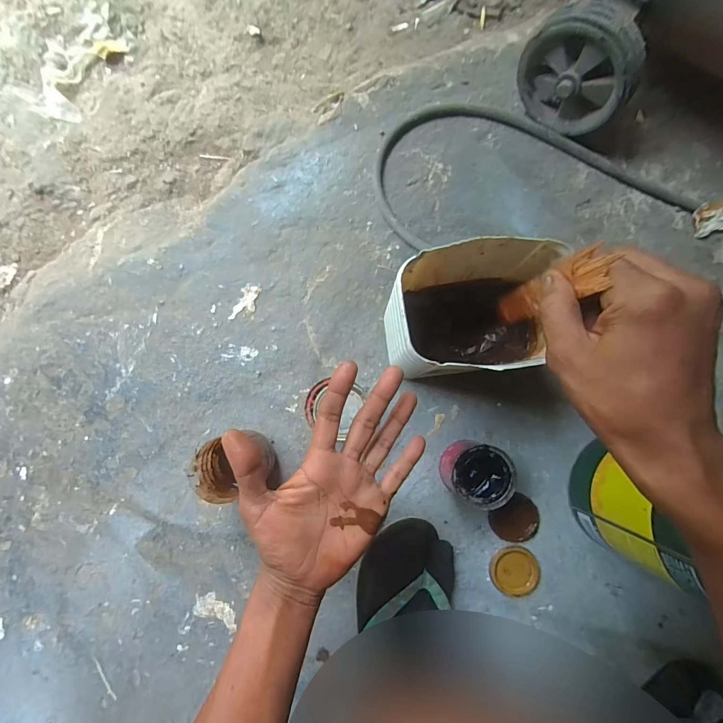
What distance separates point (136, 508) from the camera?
0.49 meters

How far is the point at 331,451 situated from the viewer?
0.949 feet

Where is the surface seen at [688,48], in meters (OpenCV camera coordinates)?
(0.336, -0.320, 0.412)

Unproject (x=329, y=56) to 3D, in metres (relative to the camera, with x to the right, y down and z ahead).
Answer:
(-0.057, -0.519, 0.670)

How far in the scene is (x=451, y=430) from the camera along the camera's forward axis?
1.631 feet

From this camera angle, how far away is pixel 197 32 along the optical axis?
72.4 cm

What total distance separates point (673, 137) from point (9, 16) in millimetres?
1238

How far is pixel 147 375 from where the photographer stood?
51.1cm

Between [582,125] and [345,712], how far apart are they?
81.7 centimetres

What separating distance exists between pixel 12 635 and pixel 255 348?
50.7 centimetres

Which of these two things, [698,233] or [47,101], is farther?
[47,101]

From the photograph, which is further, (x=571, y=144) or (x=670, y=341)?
(x=571, y=144)

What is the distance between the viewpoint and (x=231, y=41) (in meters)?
0.72

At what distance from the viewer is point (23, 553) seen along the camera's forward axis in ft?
1.56

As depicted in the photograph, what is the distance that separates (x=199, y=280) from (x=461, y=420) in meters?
0.42

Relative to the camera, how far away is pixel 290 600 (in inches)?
11.07

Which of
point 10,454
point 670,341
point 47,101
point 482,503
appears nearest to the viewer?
point 670,341

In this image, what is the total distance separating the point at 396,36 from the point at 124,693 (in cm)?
106.4

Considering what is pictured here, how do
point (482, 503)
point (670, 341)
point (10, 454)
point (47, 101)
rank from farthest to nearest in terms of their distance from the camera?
point (47, 101) > point (10, 454) > point (482, 503) > point (670, 341)

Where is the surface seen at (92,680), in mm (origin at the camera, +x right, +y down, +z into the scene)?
(-358, 425, 448)

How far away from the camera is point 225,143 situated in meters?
0.66

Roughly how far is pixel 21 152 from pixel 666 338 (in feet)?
3.31
